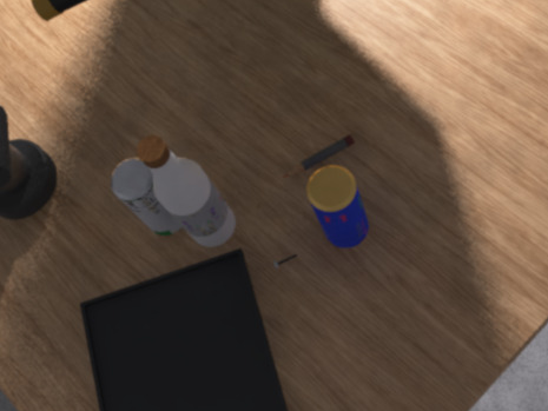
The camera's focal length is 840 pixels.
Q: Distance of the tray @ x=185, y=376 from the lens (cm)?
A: 98.5 centimetres.
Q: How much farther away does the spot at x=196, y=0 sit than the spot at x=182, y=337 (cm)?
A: 17.7 centimetres.
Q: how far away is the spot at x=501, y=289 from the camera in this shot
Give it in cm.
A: 95.1 centimetres.
